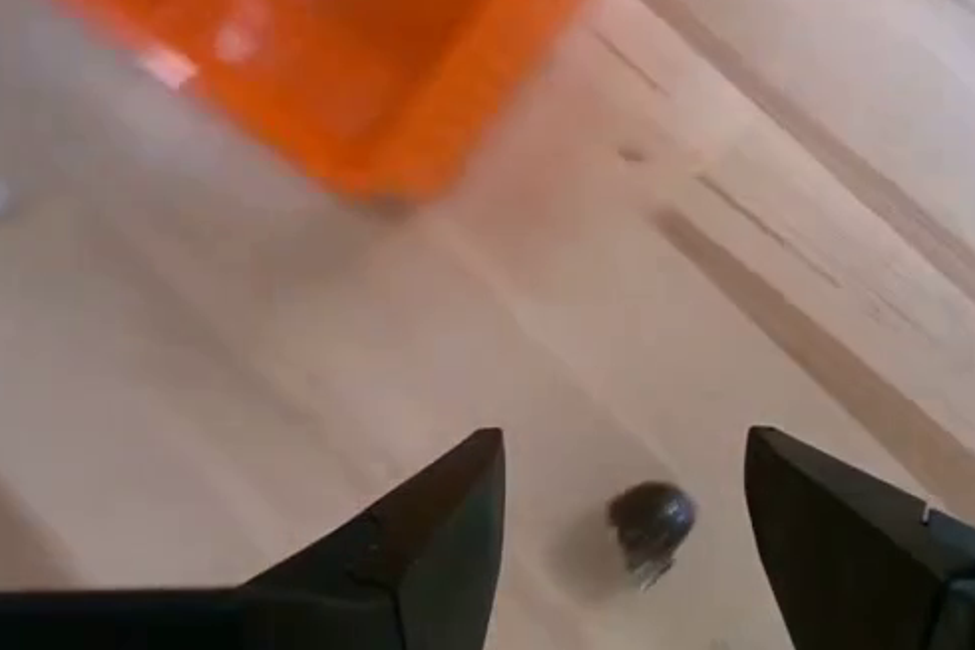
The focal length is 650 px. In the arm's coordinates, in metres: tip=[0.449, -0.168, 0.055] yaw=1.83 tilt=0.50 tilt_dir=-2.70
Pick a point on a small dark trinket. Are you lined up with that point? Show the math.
Small dark trinket: pixel (651, 521)
Where the gripper would land: (636, 443)
Offset right in the image ≈ 0.004 m
Offset up in the image ≈ -0.020 m
Image right, in the arm's axes = (cos(yaw), sin(yaw)) = (cos(1.83), sin(1.83)) = (-0.256, 0.967)
Image up, in the arm's axes = (-sin(yaw), cos(yaw)) = (-0.967, -0.256)
Move = offset right × image right + offset up × image up = 0.004 × (-0.256, 0.967) + (-0.020) × (-0.967, -0.256) = (0.018, 0.009) m
New position = tip + move = (0.449, -0.168) + (0.018, 0.009) = (0.467, -0.159) m
Distance to move = √(0.018² + 0.009²) = 0.02012 m
Lined up (within 0.02 m)? 0.02012 ≥ 0.02, so no
